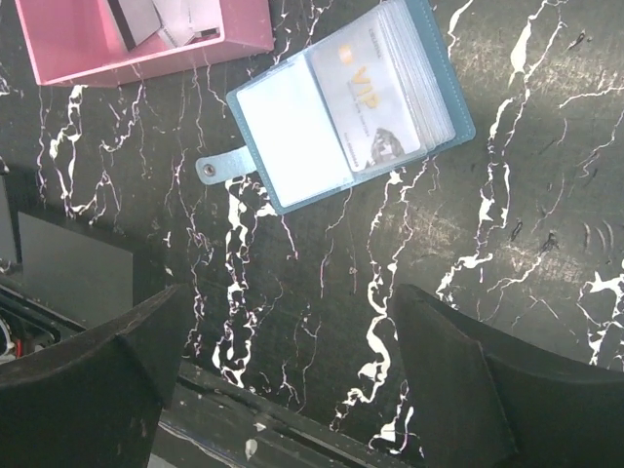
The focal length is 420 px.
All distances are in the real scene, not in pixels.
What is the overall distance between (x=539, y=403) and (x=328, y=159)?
0.265 meters

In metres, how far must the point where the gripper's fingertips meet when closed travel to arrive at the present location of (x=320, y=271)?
0.206

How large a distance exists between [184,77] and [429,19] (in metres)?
0.197

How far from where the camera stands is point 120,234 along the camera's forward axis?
1.387ft

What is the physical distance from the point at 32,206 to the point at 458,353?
50.8cm

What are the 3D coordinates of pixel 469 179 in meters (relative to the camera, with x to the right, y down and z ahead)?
(0.107, -0.037, 0.293)

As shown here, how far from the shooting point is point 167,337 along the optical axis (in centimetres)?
12.0

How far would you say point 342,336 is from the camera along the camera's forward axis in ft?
1.190

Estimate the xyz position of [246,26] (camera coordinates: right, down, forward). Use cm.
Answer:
(-4.3, -13.5, 27.4)

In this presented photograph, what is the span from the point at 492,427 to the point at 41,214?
489 millimetres

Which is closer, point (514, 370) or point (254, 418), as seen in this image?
point (514, 370)

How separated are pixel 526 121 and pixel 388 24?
106 millimetres

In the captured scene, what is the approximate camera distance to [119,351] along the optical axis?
0.089 m

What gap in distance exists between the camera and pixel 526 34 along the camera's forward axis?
0.850 ft

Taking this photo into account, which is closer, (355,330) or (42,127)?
(355,330)

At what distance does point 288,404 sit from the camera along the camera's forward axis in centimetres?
40.6

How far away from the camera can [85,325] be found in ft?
1.525

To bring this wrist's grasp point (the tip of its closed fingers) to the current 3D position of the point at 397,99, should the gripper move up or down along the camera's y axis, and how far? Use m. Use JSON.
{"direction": "up", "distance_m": 0.106}

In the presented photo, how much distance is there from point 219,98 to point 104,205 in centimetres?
17.7

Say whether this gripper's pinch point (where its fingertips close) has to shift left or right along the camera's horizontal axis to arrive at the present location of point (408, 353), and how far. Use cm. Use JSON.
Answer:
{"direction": "right", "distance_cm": 3.7}

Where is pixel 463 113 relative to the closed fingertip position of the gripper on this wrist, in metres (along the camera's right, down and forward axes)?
(0.105, -0.098, 0.128)

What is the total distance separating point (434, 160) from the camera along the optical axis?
0.975 feet

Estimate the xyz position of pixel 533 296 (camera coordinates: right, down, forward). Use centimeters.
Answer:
(15.5, 4.4, 29.8)

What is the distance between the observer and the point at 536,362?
75 millimetres

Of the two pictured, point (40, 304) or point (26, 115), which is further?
point (40, 304)

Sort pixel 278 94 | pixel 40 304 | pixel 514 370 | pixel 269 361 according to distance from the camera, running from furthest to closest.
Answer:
pixel 40 304 → pixel 269 361 → pixel 278 94 → pixel 514 370

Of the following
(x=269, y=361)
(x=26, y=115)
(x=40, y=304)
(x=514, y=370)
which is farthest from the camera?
(x=40, y=304)
